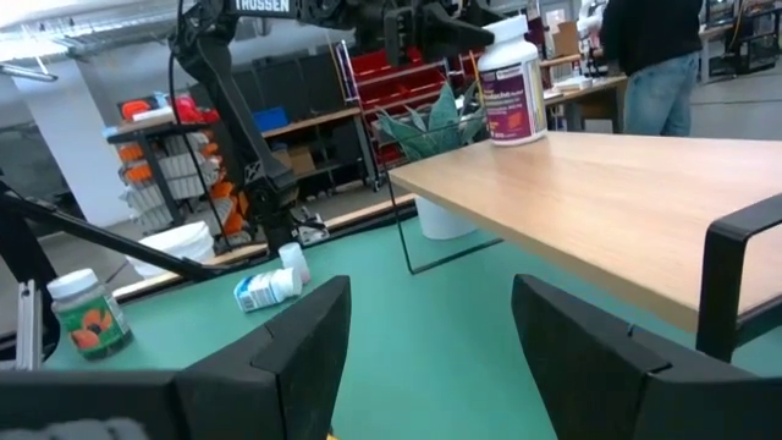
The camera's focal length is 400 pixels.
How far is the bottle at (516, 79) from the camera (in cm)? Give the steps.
True size ~ 6.1 cm
Edge pixels: (481, 85), (541, 76)
Apparent size = sqrt((541 - 481)**2 + (85 - 76)**2) = 61 px
Distance = focal length * true size / apparent size = 400 * 6.1 / 61 = 40.0 cm
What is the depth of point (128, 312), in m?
0.635
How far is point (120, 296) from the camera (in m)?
0.684
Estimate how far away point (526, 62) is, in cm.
40.3
